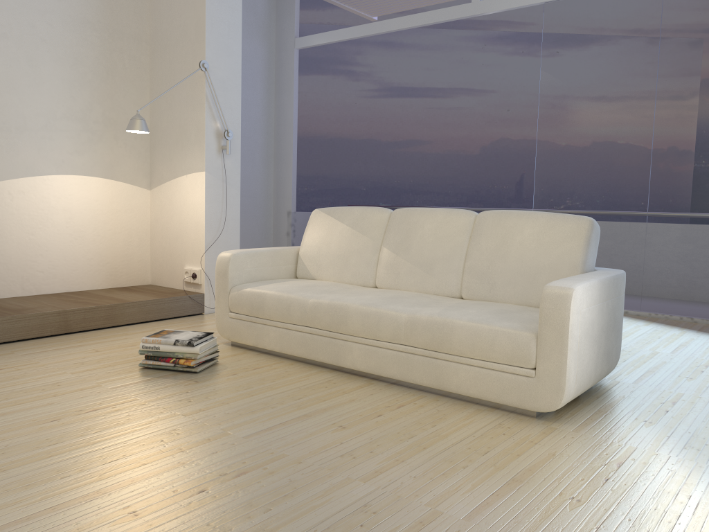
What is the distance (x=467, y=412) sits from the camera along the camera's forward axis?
2596 millimetres

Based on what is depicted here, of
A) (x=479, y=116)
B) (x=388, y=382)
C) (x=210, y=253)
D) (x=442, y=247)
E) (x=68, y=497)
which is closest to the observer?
(x=68, y=497)

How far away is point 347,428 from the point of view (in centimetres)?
237

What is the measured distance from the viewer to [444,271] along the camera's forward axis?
11.1 feet

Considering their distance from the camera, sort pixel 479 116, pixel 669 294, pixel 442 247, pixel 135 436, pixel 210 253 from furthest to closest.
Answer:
pixel 479 116, pixel 669 294, pixel 210 253, pixel 442 247, pixel 135 436

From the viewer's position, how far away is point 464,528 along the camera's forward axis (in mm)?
1647

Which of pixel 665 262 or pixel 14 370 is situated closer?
pixel 14 370

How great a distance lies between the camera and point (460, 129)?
35.9ft

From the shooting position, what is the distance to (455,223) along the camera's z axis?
344 cm

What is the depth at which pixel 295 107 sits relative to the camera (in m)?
7.52

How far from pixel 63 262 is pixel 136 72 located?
161 cm

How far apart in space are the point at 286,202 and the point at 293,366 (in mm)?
4617

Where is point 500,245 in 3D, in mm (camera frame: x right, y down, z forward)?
(768, -107, 3219)

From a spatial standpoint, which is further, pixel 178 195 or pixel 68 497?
pixel 178 195

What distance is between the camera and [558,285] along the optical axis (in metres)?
2.48

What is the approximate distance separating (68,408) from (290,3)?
20.3 ft

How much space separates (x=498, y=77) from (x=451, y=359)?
9.20 meters

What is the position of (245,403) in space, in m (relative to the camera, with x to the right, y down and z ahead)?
(-0.47, 0.59, 2.64)

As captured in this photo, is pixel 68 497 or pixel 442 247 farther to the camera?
pixel 442 247

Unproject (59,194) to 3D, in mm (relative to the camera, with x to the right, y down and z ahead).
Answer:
(-2154, -518, 4478)

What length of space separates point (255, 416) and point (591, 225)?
1.84 m

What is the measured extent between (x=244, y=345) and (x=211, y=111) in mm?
1944

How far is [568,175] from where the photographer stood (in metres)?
5.53
